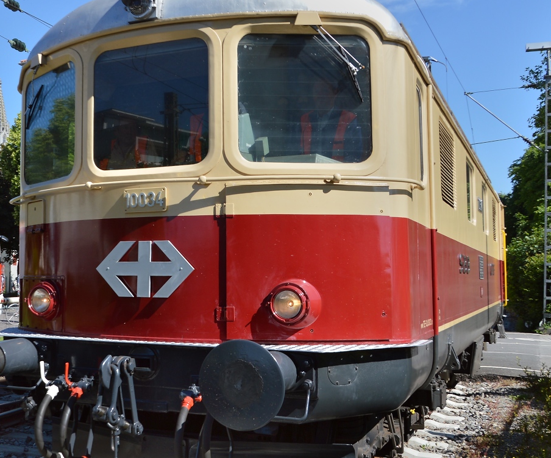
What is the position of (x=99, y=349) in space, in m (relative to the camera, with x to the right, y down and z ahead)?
(-1.09, 0.75, 3.93)

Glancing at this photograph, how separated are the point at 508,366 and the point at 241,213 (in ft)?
36.2

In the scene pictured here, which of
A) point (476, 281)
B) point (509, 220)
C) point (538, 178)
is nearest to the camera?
point (476, 281)

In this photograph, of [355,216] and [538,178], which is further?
[538,178]

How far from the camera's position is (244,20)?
12.7 feet

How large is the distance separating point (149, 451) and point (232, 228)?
1.47 m

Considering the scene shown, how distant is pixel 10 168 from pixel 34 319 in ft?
80.7

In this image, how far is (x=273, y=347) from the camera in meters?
3.55

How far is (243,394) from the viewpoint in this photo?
3210 millimetres

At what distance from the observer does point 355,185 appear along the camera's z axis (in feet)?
12.5

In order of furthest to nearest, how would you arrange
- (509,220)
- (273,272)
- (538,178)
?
(509,220) → (538,178) → (273,272)

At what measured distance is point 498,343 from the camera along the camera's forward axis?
1787cm

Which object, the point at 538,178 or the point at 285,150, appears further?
the point at 538,178

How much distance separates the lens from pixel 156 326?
3.84 m

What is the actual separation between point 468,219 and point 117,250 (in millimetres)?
4983

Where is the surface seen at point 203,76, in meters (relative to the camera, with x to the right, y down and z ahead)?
(-0.44, -0.94, 3.92)

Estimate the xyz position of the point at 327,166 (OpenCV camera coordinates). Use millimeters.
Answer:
(308, -373, 3830)

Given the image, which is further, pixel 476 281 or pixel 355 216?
pixel 476 281

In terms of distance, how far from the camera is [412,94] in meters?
4.27

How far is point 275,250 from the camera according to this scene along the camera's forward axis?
3.73 meters

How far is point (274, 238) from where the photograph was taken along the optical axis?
12.3 ft

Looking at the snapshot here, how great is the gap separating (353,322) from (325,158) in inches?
38.6

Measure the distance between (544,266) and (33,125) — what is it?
19634mm
